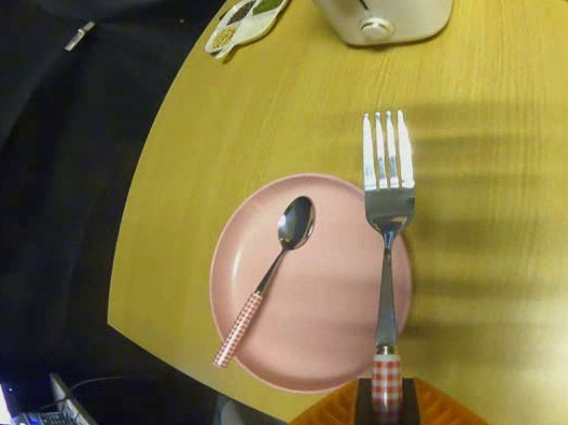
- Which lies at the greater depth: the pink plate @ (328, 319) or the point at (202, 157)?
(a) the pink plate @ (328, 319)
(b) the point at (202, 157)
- b
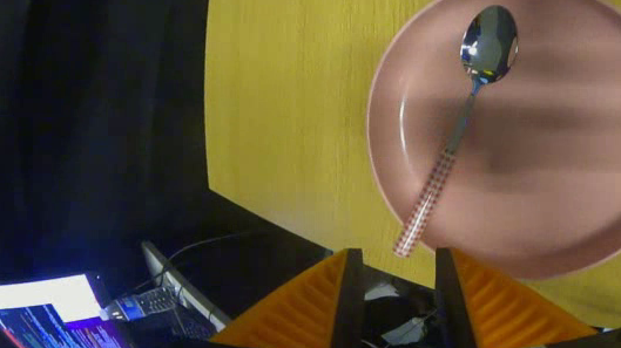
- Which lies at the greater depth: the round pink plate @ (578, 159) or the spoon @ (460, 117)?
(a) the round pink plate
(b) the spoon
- b
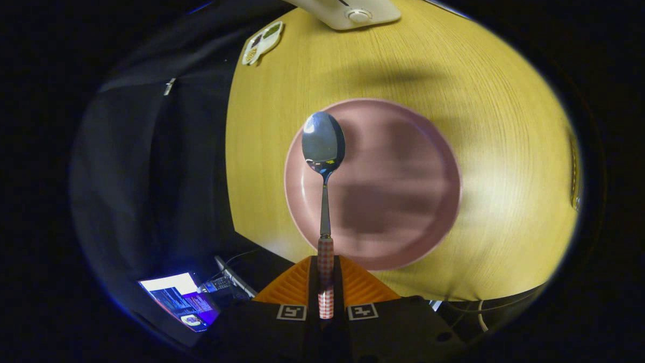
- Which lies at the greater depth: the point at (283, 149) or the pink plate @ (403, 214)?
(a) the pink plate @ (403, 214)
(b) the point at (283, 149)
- b
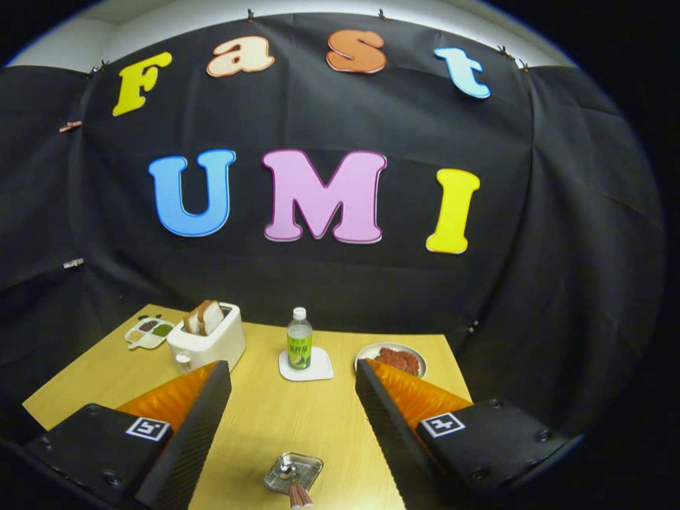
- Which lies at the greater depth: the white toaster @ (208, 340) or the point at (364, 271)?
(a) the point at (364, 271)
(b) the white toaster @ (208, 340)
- a
